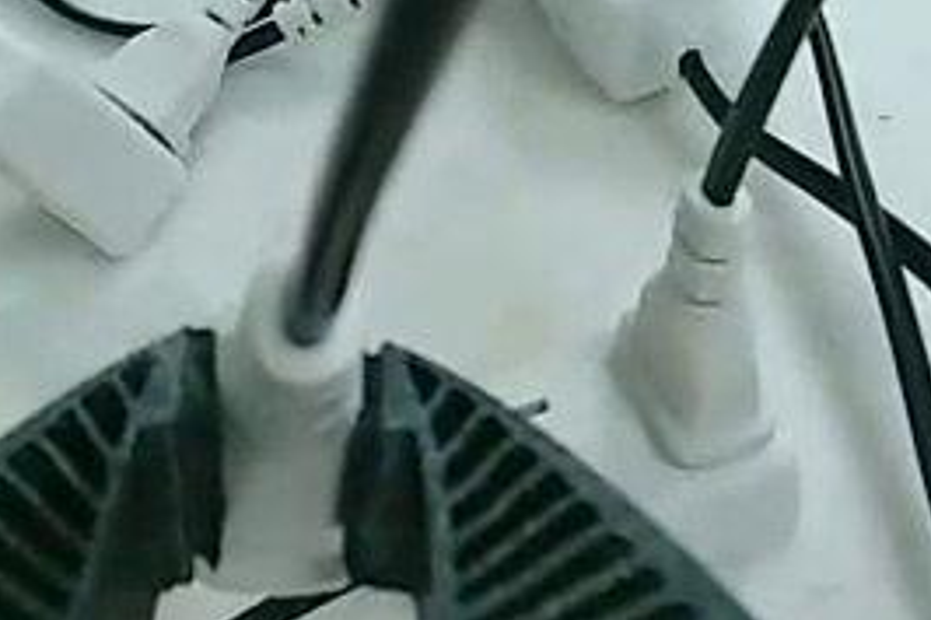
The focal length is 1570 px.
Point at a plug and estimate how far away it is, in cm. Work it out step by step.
Pixel: (288, 453)
Opposite edges: (223, 426), (352, 429)
Size in pixels = √((352 - 223)² + (429 - 426)²) = 129 px
Physical size ≈ 1.1 cm
Depth = focal length × physical size / size in pixels = 1570 × 1.1 / 129 = 13.4 cm
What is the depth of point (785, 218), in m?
0.25
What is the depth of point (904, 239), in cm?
23.6
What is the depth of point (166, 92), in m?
0.29
